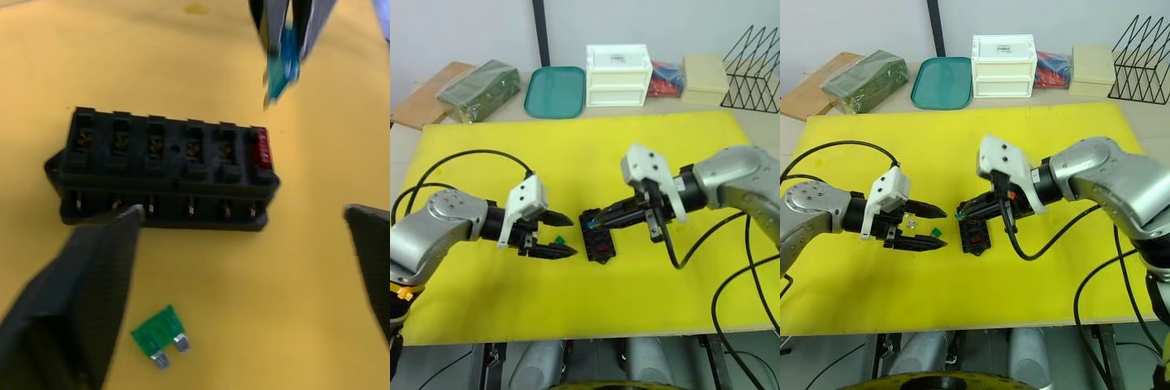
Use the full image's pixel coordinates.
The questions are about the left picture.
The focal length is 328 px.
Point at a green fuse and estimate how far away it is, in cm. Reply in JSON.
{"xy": [159, 336], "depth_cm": 12.3}
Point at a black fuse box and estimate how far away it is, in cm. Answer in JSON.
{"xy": [167, 169], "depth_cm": 13.9}
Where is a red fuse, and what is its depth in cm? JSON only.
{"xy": [261, 148], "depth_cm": 15.1}
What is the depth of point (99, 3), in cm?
23.1
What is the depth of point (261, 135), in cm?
15.5
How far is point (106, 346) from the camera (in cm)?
7.0
